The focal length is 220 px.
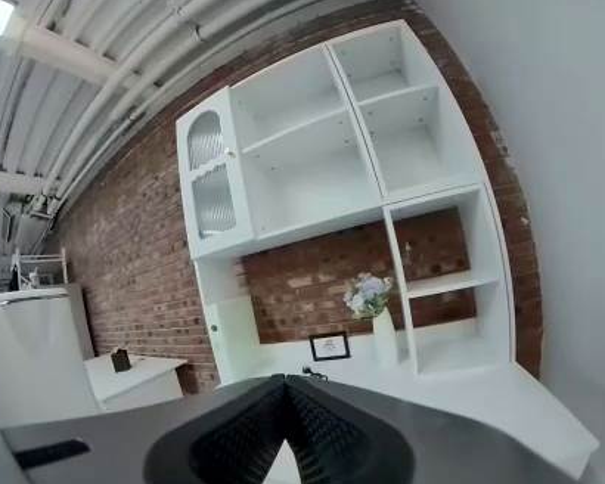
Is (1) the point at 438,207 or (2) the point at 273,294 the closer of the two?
(1) the point at 438,207

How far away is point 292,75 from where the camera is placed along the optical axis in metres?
0.839

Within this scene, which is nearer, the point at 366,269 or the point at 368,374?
the point at 368,374

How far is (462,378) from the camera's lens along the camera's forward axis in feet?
1.612

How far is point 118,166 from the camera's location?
5.478 feet

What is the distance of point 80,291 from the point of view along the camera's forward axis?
1759mm

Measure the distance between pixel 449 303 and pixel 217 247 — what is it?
0.933 m

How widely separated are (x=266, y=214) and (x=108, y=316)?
6.764ft

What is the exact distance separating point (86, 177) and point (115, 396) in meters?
2.484

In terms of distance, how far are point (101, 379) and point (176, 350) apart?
0.540 metres

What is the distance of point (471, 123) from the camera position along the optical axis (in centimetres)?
83.5

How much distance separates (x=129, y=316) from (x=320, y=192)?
5.988ft

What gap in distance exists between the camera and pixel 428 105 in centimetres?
68.3

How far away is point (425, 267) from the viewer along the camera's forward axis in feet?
2.817

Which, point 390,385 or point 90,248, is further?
point 90,248

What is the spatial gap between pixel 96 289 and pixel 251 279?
1.968m

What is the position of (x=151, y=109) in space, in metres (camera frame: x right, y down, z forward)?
(-1.197, -1.117, 1.480)

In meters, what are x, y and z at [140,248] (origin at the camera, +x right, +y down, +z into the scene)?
(-1.225, 0.023, 1.457)

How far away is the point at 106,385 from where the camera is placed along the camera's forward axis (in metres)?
0.814

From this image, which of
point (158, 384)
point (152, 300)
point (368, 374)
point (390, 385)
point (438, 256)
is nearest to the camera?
point (390, 385)

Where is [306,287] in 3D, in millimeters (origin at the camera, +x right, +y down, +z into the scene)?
(18, 208, 1019)

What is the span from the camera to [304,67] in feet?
2.640

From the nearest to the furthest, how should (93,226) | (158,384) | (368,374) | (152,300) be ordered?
(368,374) < (158,384) < (152,300) < (93,226)
